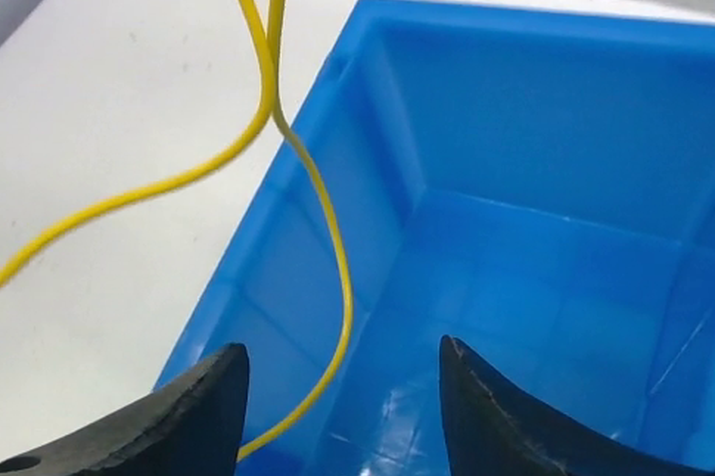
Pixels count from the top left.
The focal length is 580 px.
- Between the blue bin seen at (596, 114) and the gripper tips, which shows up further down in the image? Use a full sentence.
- The gripper tips are further down in the image.
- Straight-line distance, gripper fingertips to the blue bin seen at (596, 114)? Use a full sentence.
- The gap between the jaw tips and the blue bin seen at (596, 114) is about 13.6 cm.
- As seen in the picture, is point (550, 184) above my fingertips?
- Yes.
